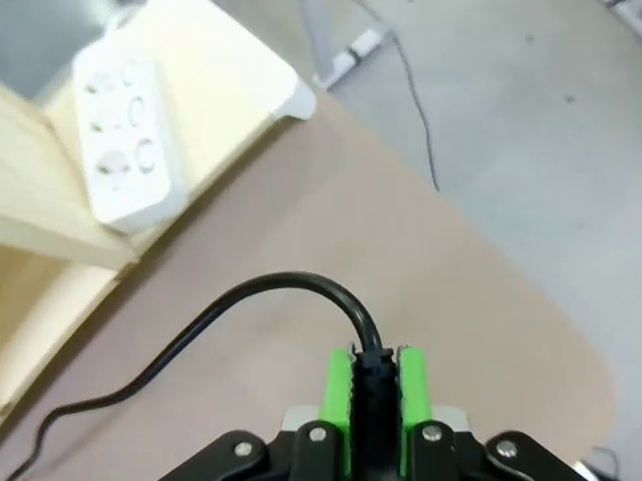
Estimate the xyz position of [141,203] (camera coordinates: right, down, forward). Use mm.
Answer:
(-136, -28, 346)

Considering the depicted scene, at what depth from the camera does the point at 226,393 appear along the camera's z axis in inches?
15.93

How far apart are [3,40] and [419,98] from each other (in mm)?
1799

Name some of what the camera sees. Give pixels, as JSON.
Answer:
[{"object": "cable", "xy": [278, 281]}]

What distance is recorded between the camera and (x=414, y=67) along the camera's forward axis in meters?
1.399

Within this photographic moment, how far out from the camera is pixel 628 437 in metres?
1.122

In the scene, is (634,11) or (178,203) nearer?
(178,203)

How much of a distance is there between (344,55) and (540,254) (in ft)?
2.735

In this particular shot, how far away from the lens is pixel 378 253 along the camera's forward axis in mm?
412

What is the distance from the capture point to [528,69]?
4.451ft

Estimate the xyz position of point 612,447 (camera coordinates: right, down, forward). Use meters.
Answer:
(0.837, 0.604, 1.125)

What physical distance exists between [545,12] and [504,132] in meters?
0.512

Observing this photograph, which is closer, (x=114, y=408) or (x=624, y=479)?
(x=114, y=408)

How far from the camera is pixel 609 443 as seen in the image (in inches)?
44.45

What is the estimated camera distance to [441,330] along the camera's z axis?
1.292 ft

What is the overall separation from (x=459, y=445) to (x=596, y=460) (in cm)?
140.3

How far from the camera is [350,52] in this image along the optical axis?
1405mm

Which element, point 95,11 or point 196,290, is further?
point 95,11
